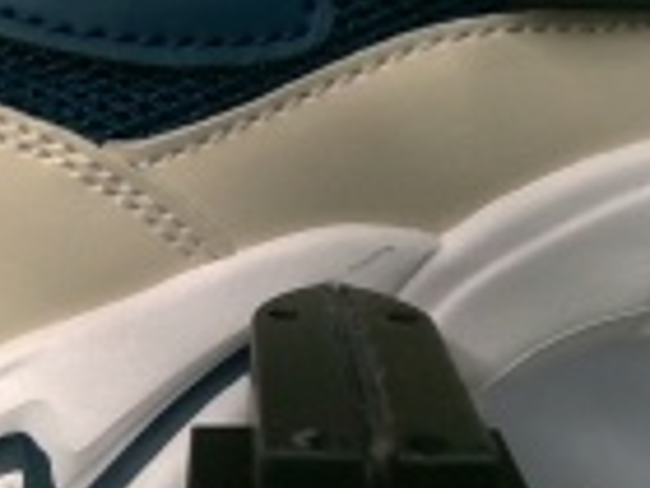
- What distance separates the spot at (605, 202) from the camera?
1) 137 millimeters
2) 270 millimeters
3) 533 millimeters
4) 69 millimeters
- 1)
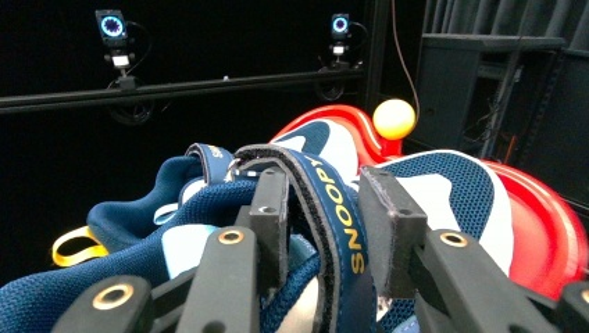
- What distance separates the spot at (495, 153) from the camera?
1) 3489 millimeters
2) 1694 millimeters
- 2)
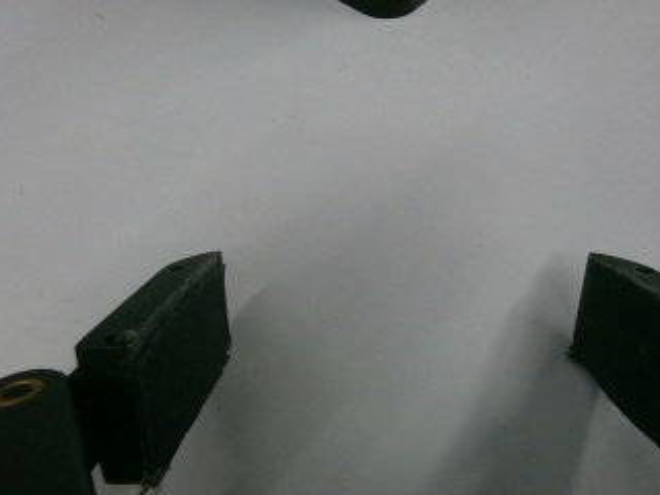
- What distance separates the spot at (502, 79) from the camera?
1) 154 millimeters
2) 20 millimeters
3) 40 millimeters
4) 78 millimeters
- 1)
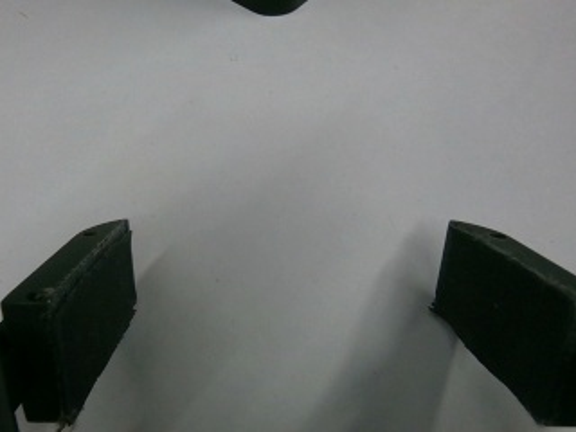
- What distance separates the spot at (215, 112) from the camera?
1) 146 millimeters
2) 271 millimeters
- 1)
